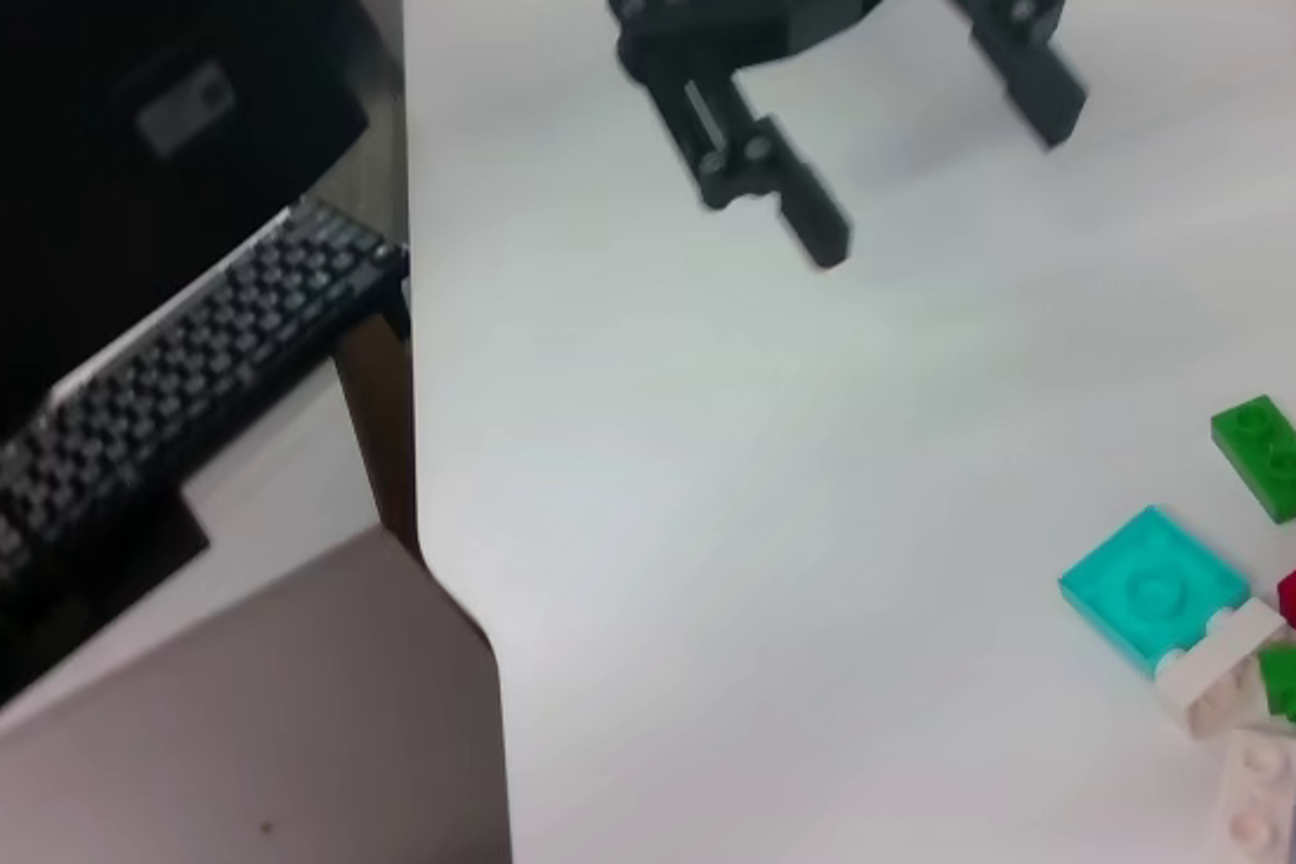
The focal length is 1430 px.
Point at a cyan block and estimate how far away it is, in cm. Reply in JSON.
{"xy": [1148, 586], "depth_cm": 35.2}
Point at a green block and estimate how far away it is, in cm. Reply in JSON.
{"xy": [1254, 433], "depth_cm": 36.8}
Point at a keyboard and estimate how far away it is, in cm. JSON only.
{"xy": [88, 466], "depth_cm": 84.6}
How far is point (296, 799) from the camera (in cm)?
90.3
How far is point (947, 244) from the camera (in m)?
0.468
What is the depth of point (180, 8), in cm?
72.2
